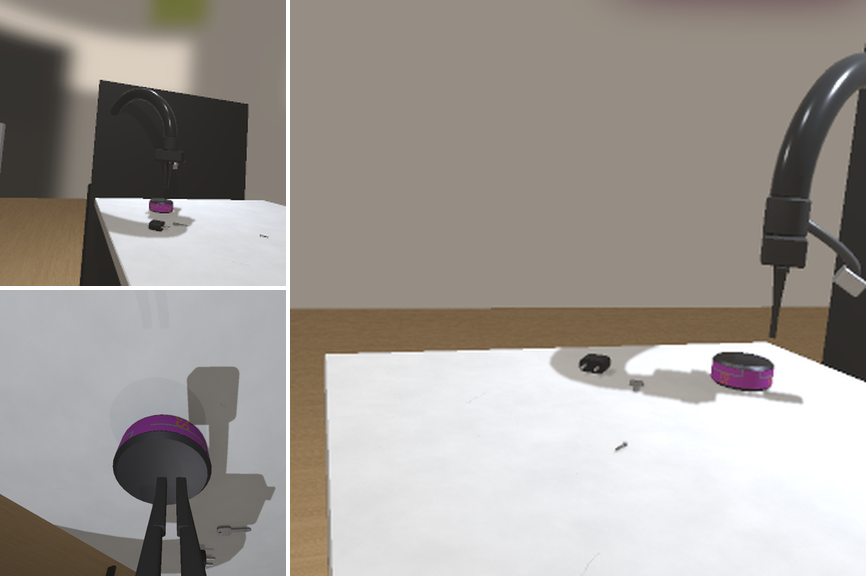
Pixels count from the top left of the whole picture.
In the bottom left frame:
**Question:** Is the key located at (229, 530) inside 50 centimetres of the manipulator's finger tips?
**Answer:** yes

**Question:** Could you estimate how far the can located at (161, 457) is from the fingertips of the gripper? Round it. Don't use digits.
**Answer:** four centimetres

